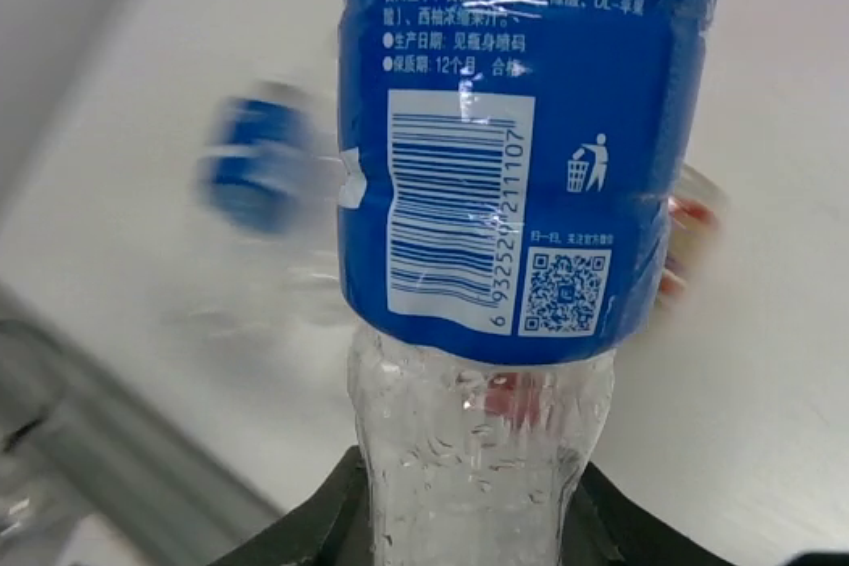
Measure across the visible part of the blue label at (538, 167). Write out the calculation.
Physical span: about 4.8 cm
Edge pixels: (348, 166), (679, 169)
Span in pixels = sqrt((679 - 348)^2 + (169 - 166)^2) = 331 px
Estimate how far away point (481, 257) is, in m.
0.09
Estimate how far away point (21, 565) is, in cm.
44.8
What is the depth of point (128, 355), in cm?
49.0
